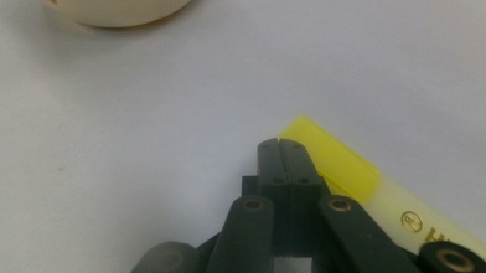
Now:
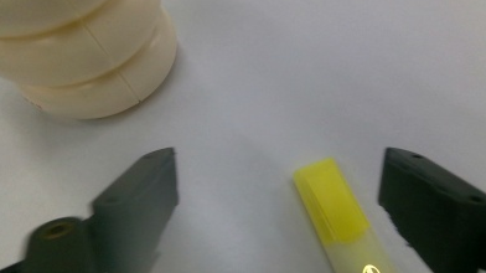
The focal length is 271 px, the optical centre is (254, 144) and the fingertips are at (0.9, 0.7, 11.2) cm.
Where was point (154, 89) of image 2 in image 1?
[188, 0]
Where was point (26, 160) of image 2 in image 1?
[32, 68]
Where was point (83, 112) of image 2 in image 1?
[109, 13]
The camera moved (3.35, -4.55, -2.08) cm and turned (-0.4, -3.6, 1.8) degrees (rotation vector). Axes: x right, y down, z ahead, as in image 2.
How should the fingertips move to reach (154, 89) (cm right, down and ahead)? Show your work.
In image 1: (188, 0)
Lens distortion: small
Without the rotation = (188, 0) rotated by (0.4, 3.6, -1.8) degrees = (201, 1)
Shift in y = 1 - 89 = -88 px
Pixels from centre = 1 - 144 = -143 px
Depth = (focal length · move down - pixels from centre · move ahead) / shift = (271 · (-4.55) - (-143) · (-2.08)) / (-88) = (-1233.05 - 297.44) / (-88) = -1530.49 / (-88) = 17.4 cm
Right of the camera = (x - centre x) · depth / focal length = (154 - 254) · 17.4 / 271 = -6.4 cm
Down from the camera = (y - centre y) · depth / focal length = (89 - 144) · 17.4 / 271 = -3.5 cm
From the fingertips = (right, down, depth) - fingertips = (-6.4, -3.5, 17.4) - (0.9, 0.7, 11.2) = (-7.3, -4.2, 6.2) cm
Between the fingers? no
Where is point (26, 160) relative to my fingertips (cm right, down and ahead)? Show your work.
In image 1: (32, 68)
Lens distortion: small
Without the rotation = (32, 68) rotated by (0.4, 3.6, -1.8) degrees = (57, 76)
Shift in y = 76 - 160 = -84 px
Pixels from centre = 76 - 144 = -68 px
Depth = (focal length · move down - pixels from centre · move ahead) / shift = (271 · (-4.55) - (-68) · (-2.08)) / (-84) = (-1233.05 - 141.44) / (-84) = -1374.49 / (-84) = 16.4 cm
Right of the camera ≈ -14.0 cm
Down from the camera ≈ 1.0 cm
From the fingertips = (right, down, depth) - fingertips = (-14.0, 1.0, 16.4) - (0.9, 0.7, 11.2) = (-14.9, 0.3, 5.2) cm
Between the fingers? no
